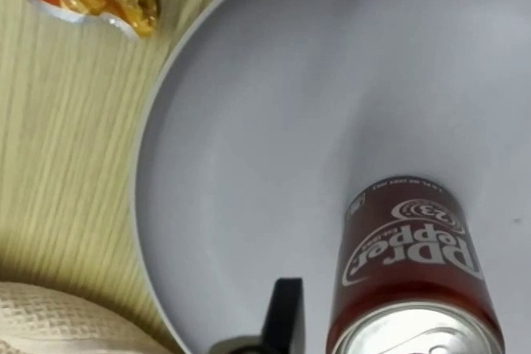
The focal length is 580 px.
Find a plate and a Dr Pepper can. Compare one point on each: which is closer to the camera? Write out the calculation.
Plate: at (495, 73), depth ≈ 24.1 cm
Dr Pepper can: at (414, 349), depth ≈ 17.6 cm
Comparison: 17.6 < 24.1
Answer: Dr Pepper can
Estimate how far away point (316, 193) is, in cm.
26.7
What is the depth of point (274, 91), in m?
0.247
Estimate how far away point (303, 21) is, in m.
0.233
